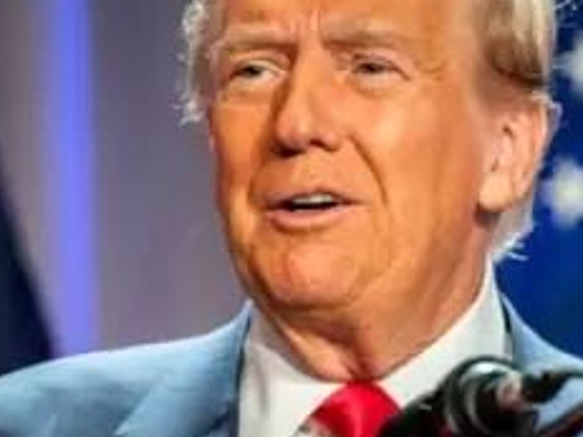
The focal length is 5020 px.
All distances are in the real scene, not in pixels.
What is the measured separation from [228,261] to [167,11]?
0.97ft

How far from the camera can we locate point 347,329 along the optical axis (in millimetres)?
4206

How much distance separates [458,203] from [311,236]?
0.24 meters

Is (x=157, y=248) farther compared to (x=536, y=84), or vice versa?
(x=157, y=248)

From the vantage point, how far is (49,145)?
574 centimetres

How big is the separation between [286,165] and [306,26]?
0.16 metres

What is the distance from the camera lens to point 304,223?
13.4 ft

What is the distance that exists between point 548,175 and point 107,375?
4.41ft

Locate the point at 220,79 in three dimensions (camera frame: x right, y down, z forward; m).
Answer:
(-0.06, -0.12, 4.28)

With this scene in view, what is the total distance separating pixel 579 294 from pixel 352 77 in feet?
5.09

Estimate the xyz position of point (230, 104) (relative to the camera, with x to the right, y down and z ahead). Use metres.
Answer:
(-0.05, -0.09, 4.20)

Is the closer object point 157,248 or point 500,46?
point 500,46

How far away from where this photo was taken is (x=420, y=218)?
4.18 meters

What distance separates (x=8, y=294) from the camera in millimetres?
5744

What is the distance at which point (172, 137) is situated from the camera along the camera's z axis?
18.8 ft

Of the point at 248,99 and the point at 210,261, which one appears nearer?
the point at 248,99

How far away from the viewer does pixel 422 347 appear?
4.31 m

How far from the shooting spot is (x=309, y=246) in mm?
4067

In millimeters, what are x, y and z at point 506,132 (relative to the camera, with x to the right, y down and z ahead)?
(191, -76, 4471)

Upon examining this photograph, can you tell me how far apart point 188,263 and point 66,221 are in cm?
15

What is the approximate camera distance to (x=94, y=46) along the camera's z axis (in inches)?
226
